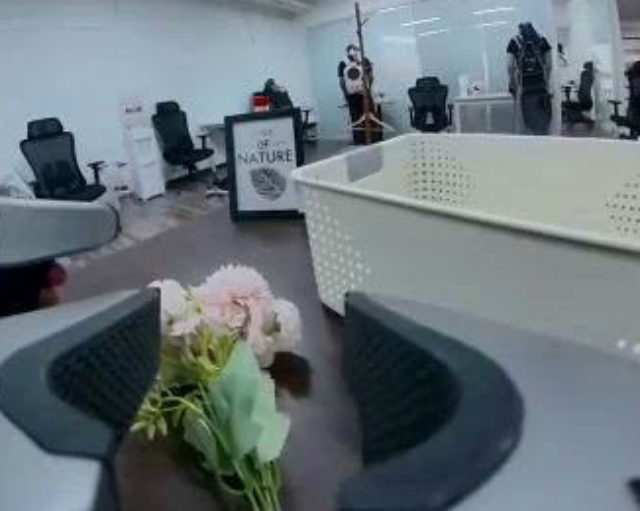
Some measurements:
**Question:** If you measured straight from the spot at pixel (132,48) to the spot at pixel (207,201) with a ruler, what would you get in m?
**Answer:** Best guess: 2.15 metres.

**Question:** The spot at pixel (14,10) is how far from the camera in m?
**Answer:** 1.26 metres or so.

**Question:** Which has more distance from the camera: the spot at pixel (132,48) or the spot at pixel (232,319)?
**Answer:** That would be the spot at pixel (132,48).

**Question:** As seen in the photo, which lies farther from the camera: the spot at pixel (491,81) or the spot at pixel (122,38)?
**Answer:** It would be the spot at pixel (491,81).

**Question:** camera to the spot at pixel (271,171) distance pls
I need it in m.
**Answer:** It's about 0.53 metres away.

**Question:** please estimate depth for the spot at pixel (207,201)
I need it in m.
**Answer:** Approximately 2.95 metres.

